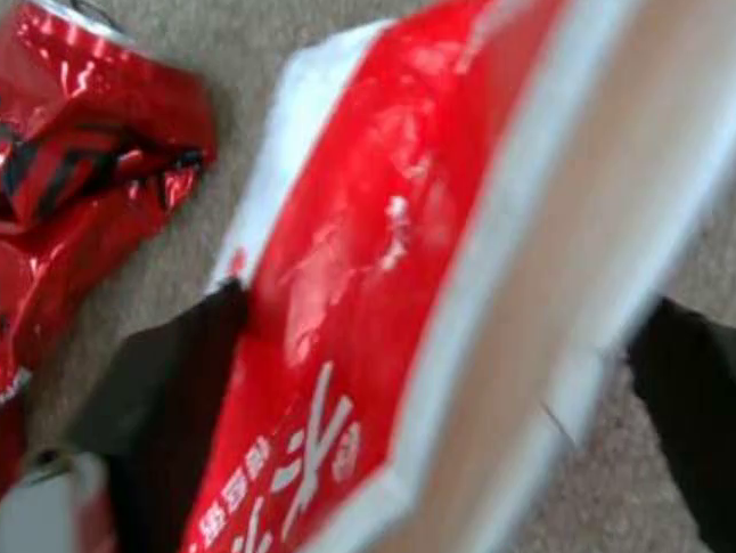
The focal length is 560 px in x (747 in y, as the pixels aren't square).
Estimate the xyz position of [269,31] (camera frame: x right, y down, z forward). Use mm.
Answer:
(-33, -62, 194)

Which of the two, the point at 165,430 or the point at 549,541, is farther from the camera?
the point at 549,541

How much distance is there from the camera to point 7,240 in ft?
0.546

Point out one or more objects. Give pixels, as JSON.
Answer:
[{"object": "wrapper", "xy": [430, 282]}]

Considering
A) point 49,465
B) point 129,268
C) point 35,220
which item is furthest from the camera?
point 129,268

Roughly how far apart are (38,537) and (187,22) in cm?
16.5

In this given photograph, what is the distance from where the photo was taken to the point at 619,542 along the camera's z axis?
0.135 metres

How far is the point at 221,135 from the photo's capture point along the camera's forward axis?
0.636 feet

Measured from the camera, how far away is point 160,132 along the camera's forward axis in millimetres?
175

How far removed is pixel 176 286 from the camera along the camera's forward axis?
18.8 centimetres

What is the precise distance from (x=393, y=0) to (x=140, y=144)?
0.087 m

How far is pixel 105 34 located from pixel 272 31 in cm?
5.7

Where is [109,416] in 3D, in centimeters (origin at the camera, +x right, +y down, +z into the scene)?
(-4.0, 1.6, 8.7)

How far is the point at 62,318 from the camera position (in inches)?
6.82

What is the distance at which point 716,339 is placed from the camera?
98mm

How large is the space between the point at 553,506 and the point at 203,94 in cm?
14.0

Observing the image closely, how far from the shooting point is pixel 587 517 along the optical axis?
0.451ft

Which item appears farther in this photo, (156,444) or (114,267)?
(114,267)
